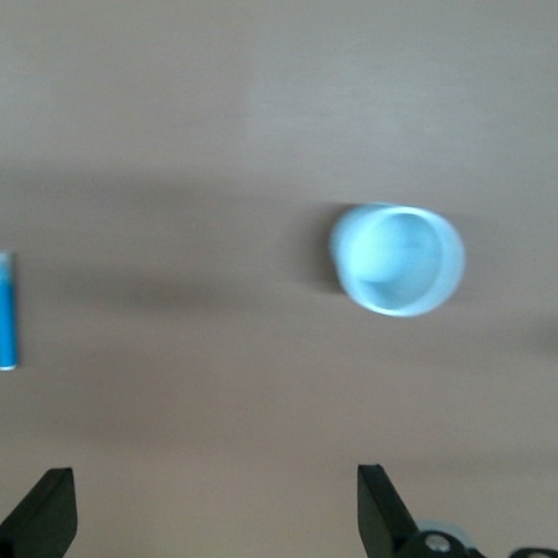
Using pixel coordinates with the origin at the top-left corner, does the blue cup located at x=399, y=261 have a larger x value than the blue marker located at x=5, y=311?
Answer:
yes
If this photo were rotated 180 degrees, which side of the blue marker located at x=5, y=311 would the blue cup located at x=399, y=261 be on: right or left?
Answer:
left
